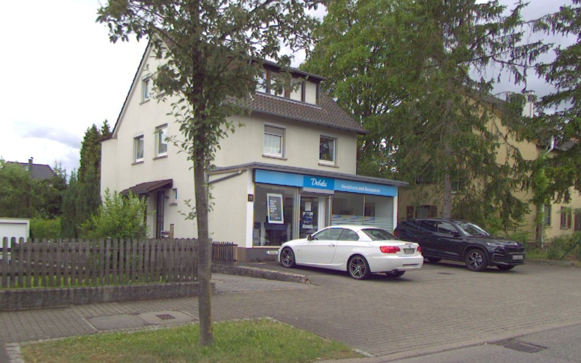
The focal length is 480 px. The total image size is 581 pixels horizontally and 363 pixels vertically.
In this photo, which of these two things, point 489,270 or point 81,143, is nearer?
point 489,270

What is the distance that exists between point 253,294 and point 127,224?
341 centimetres

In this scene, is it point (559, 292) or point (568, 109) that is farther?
point (568, 109)

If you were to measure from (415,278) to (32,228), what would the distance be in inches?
1086

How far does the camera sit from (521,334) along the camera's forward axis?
7.63 metres

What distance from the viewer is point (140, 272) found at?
31.1 feet

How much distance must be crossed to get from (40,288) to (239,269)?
6.72 meters

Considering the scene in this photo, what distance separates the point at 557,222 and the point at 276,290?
2914 centimetres

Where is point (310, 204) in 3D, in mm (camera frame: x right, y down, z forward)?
(839, 997, 21436)

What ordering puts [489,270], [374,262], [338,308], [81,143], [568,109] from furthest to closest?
[81,143] → [568,109] → [489,270] → [374,262] → [338,308]

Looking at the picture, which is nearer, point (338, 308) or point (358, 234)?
point (338, 308)

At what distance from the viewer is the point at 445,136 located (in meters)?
21.9

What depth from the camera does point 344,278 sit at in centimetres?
1244

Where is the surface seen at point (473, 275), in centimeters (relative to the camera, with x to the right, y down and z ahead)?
(518, 262, 1436)

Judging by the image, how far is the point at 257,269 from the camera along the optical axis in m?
13.0

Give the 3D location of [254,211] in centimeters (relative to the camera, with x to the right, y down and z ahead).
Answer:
(-148, 117, 1930)

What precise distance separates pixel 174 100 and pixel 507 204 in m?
20.3

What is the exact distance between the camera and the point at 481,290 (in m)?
11.6

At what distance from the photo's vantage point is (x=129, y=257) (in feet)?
34.0

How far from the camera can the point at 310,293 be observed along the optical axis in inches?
385

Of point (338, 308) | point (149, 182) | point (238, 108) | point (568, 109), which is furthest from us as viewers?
point (568, 109)

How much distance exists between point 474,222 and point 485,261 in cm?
1161

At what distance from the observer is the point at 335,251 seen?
44.0 ft
